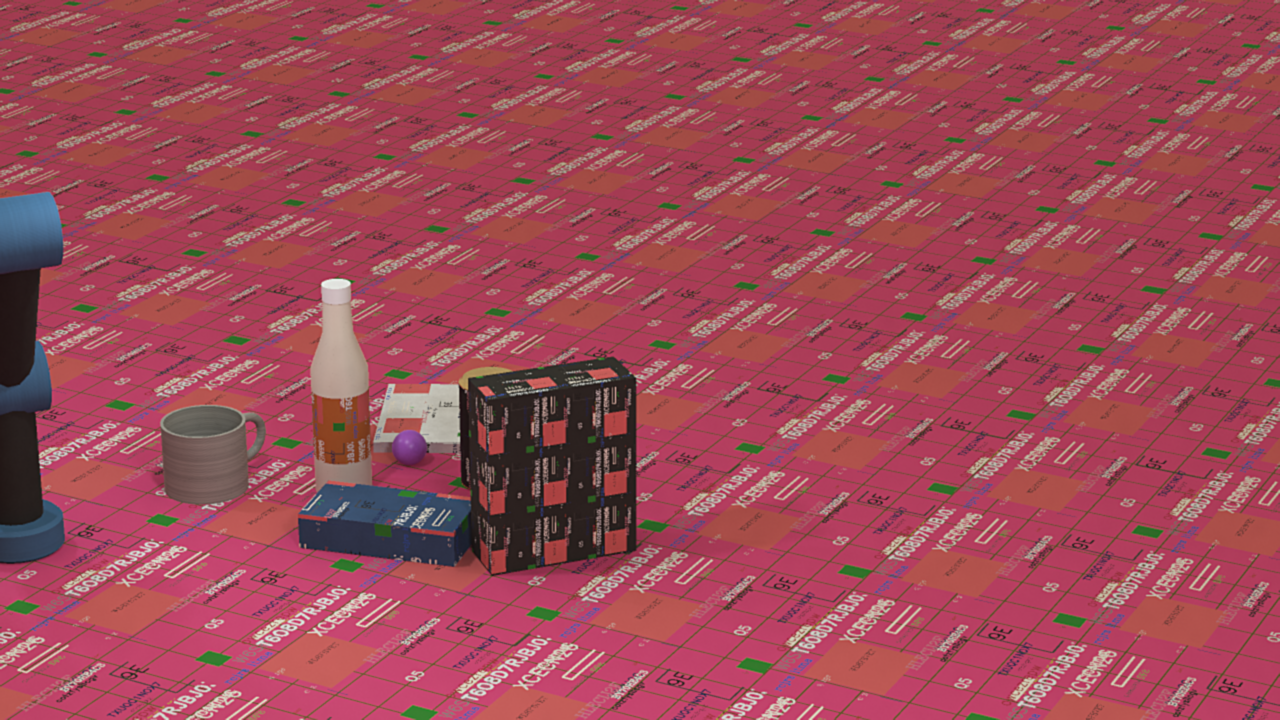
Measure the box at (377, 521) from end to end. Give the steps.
Real size ≈ 17.5 cm
Endpoints: (299, 512), (470, 533)
Apparent size = √((470 - 299)² + (533 - 512)²) = 172 px
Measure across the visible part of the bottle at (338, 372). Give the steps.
Real size ≈ 21.8 cm
Endpoints: (335, 279), (343, 481)
Apparent size = √((343 - 335)² + (481 - 279)²) = 202 px
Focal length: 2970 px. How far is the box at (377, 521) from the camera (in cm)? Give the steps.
Depth = focal length × real size / apparent size = 2970 × 17.5 / 172 = 302.2 cm
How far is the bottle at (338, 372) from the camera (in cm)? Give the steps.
Depth = focal length × real size / apparent size = 2970 × 21.8 / 202 = 320.5 cm
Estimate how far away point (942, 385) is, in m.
3.43
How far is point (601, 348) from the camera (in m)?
3.53
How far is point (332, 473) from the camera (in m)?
3.12
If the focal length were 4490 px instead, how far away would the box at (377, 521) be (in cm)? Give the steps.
Depth = focal length × real size / apparent size = 4490 × 17.5 / 172 = 456.8 cm
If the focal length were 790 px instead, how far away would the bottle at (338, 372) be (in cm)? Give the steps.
Depth = focal length × real size / apparent size = 790 × 21.8 / 202 = 85.3 cm
